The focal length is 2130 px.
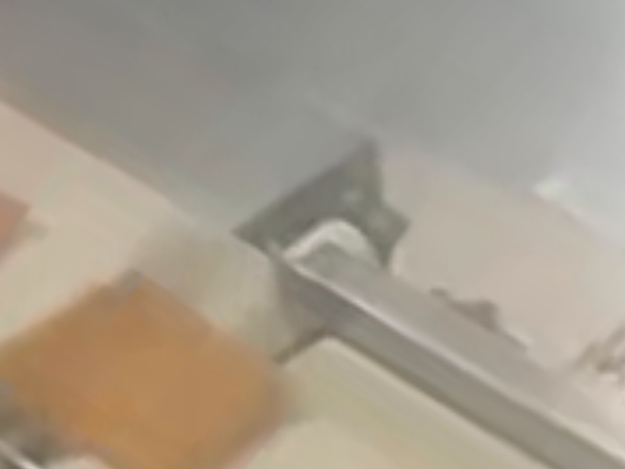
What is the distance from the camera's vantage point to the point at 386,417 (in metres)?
0.73

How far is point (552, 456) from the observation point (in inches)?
27.56

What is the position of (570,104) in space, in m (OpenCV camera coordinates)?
(0.112, -0.057, 0.920)

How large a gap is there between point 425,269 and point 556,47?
5.95 inches

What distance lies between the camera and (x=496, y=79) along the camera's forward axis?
3.031ft

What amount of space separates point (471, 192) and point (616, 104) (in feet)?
0.41

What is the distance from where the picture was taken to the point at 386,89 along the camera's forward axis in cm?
92.9

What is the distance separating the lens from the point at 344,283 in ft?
2.46

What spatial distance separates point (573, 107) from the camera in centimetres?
92.3

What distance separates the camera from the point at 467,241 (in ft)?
2.74

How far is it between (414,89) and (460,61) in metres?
0.02

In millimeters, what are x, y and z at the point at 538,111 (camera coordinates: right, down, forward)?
(97, -53, 910)

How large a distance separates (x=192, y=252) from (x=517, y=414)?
15.0cm

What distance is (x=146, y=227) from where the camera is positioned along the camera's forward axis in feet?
2.71

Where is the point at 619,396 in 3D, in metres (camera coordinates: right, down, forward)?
(0.103, 0.055, 0.711)

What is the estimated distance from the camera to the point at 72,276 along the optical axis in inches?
31.96
